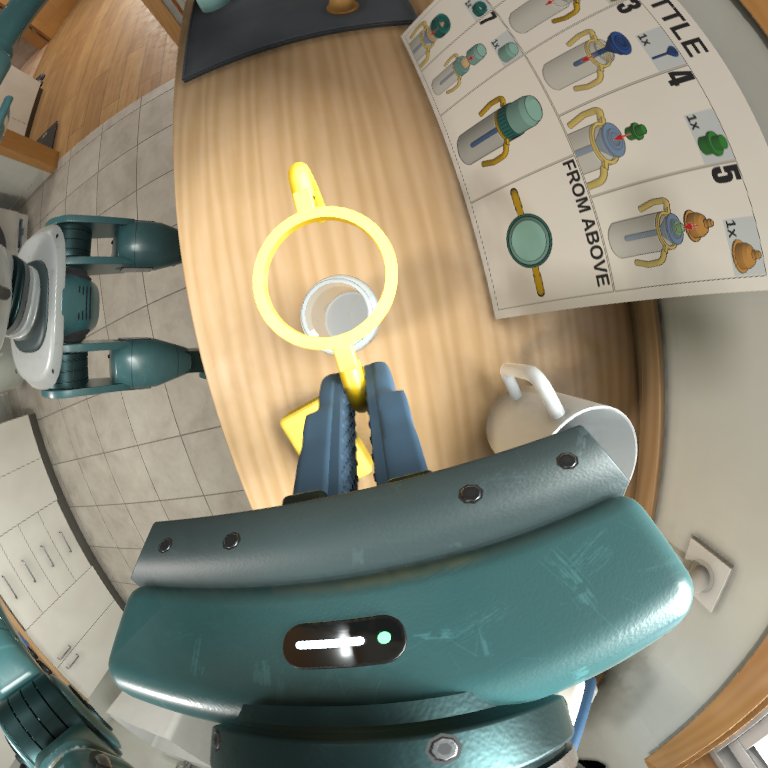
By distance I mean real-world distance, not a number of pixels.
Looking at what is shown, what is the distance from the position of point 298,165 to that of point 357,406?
11.0 cm

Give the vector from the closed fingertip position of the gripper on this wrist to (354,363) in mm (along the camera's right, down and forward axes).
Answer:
(0, -9, -22)

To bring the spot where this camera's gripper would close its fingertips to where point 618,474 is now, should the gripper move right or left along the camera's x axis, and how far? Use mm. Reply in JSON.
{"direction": "right", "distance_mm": 56}

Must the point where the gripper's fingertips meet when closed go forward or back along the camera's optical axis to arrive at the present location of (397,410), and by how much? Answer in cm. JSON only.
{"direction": "back", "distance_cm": 4.3}

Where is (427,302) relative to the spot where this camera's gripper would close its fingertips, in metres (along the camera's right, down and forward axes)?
(0.057, -0.087, 0.184)

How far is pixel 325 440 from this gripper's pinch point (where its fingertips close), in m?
0.051

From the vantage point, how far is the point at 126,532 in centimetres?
137.2

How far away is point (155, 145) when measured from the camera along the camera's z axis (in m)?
1.035

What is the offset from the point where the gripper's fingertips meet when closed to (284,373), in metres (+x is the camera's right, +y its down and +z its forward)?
(-0.097, -0.013, 0.195)

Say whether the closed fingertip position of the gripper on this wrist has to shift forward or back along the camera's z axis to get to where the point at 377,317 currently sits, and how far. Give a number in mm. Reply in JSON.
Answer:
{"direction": "back", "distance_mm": 24}

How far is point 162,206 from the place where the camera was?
1.098 m

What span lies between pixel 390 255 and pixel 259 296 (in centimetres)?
5.6

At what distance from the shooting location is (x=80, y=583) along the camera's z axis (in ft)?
3.797

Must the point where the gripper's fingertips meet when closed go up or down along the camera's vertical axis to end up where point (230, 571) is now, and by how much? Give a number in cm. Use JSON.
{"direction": "down", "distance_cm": 3.6}

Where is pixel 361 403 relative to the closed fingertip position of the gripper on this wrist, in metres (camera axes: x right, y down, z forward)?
(0.002, 0.007, -0.016)

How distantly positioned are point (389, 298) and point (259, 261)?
0.057 metres

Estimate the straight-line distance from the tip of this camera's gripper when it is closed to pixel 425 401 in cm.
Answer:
21.0

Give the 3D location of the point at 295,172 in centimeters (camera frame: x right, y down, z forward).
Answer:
(-3.8, -9.1, 11.7)

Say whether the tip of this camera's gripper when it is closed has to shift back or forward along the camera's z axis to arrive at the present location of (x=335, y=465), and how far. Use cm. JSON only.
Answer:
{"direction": "back", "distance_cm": 5.8}

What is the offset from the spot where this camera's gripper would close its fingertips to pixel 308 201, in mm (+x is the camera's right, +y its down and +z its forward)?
(-20, -77, -33)
